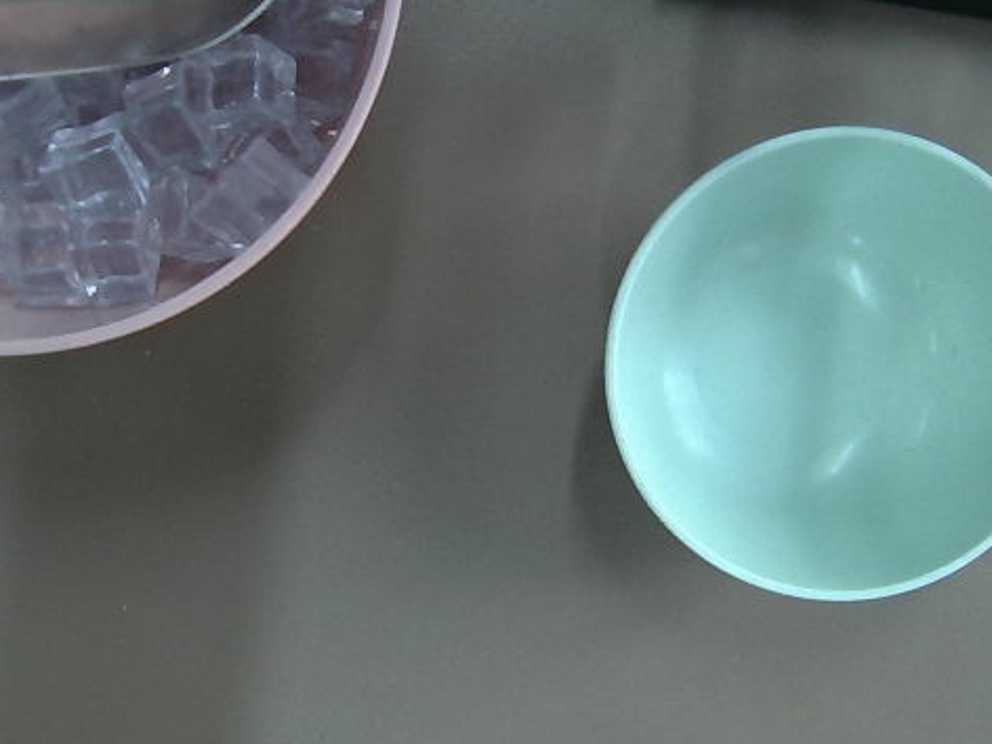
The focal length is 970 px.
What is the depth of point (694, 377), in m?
0.33
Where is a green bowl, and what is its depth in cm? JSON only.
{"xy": [841, 341], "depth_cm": 32.6}
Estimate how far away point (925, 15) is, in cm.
33.1
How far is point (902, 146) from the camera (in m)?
0.28
